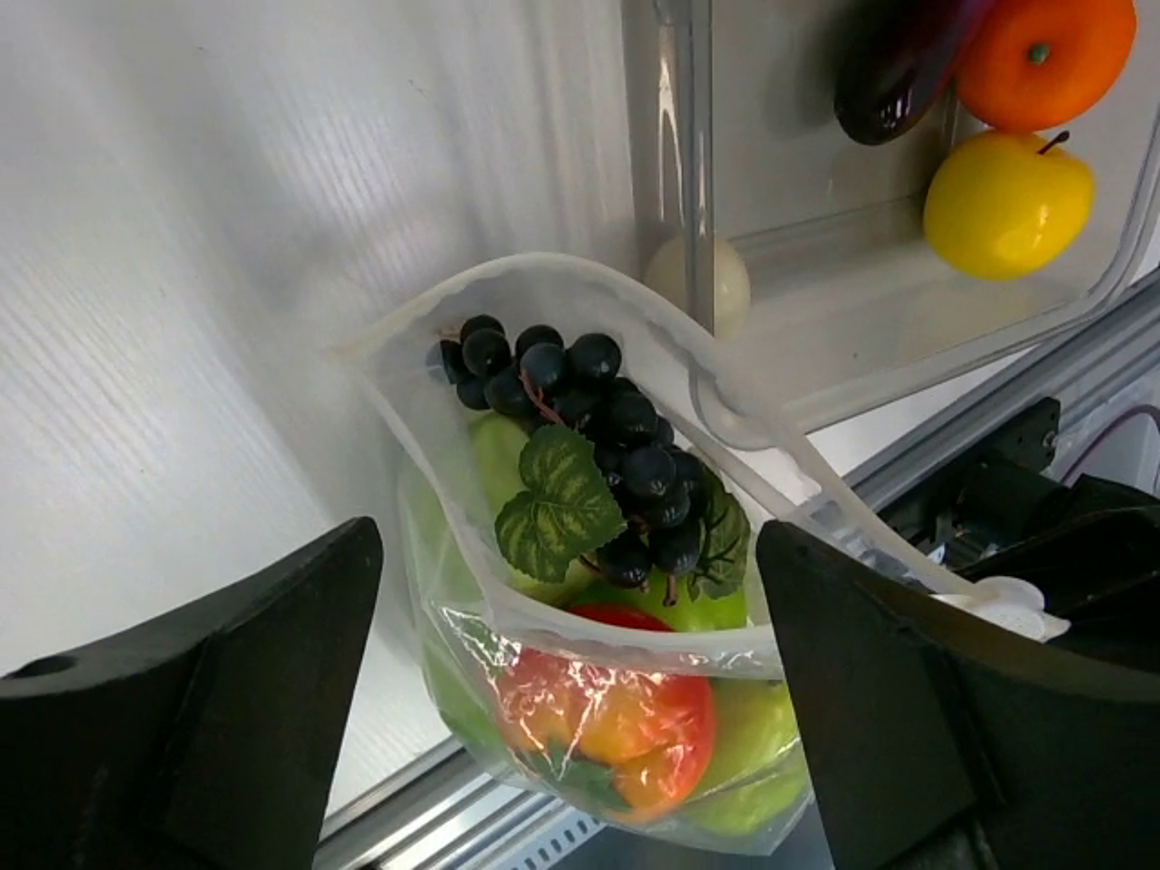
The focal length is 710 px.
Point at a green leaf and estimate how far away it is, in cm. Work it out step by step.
Location: (566, 515)
Endpoints: (518, 466), (590, 550)
Size in the image = √((590 − 518)² + (550 − 466)²) = 111 px
Actual size ≈ 3.9 cm
Depth = focal length × actual size / size in the image = 710 × 3.9 / 111 = 24.9 cm
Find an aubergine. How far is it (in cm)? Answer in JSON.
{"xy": [896, 73], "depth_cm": 32.1}
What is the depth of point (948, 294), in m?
0.410
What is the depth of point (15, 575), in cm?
27.1
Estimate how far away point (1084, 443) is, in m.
0.636
